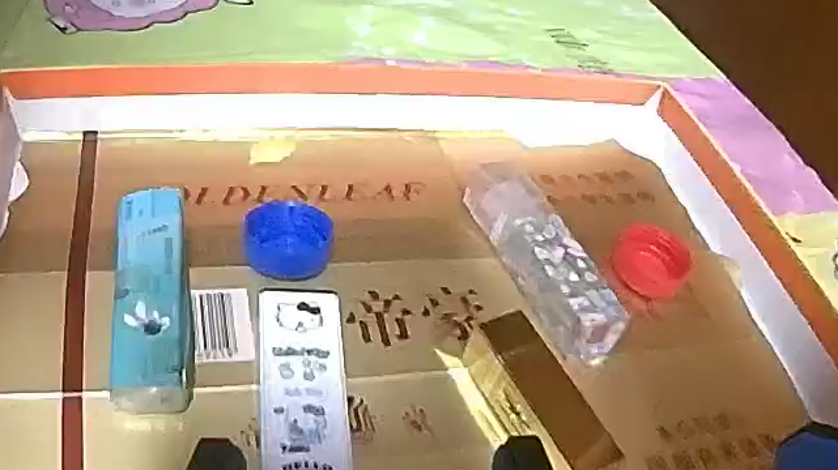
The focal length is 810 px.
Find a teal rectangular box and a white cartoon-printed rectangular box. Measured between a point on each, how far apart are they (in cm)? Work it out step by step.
Teal rectangular box: pixel (153, 300), depth ≈ 23.3 cm
White cartoon-printed rectangular box: pixel (303, 401), depth ≈ 21.9 cm
Gap across the image ≈ 5.3 cm
Depth gap = 23.3 - 21.9 = 1.4 cm
Distance = √(gap across the image² + depth gap²) = √(5.3² + 1.4²) = 5.5 cm
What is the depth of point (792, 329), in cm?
27.8
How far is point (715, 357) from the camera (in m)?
0.273
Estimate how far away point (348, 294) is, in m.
0.264
